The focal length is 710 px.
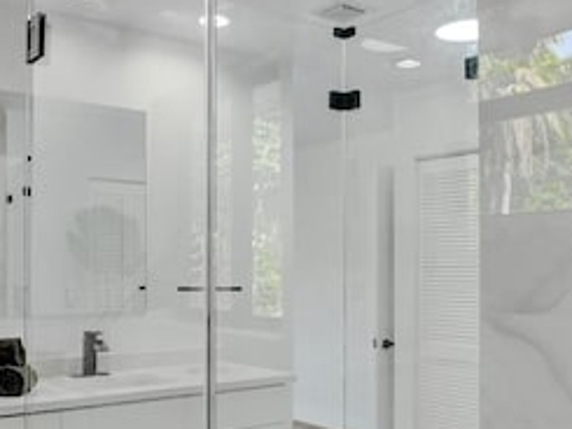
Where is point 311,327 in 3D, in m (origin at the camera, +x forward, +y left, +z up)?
(1.37, -0.05, -0.22)

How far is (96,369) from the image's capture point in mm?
1701

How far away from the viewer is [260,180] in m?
1.44

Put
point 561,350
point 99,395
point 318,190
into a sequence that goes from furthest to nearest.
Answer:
point 99,395
point 318,190
point 561,350

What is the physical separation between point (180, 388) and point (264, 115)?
0.60 meters

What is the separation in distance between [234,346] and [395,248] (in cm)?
39

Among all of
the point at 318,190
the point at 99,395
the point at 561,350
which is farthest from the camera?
the point at 99,395

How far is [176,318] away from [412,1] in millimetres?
786

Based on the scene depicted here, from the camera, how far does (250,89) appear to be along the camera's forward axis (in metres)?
1.46

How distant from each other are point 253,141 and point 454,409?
2.12 feet

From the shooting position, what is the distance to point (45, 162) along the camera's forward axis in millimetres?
1980

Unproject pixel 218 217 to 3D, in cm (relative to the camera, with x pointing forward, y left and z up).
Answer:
(146, 14, -1)

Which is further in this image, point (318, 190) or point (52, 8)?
point (52, 8)

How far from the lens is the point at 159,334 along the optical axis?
60.7 inches

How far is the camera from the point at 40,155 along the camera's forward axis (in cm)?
203

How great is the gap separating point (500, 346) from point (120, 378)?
879 millimetres

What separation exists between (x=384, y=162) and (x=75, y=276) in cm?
88

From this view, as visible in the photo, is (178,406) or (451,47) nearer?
(451,47)

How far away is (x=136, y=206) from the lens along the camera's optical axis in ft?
5.26

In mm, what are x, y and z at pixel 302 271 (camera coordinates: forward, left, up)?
(1383, -29, -114)

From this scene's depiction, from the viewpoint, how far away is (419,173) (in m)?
1.29

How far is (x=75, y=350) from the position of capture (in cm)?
175

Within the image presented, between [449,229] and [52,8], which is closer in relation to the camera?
[449,229]
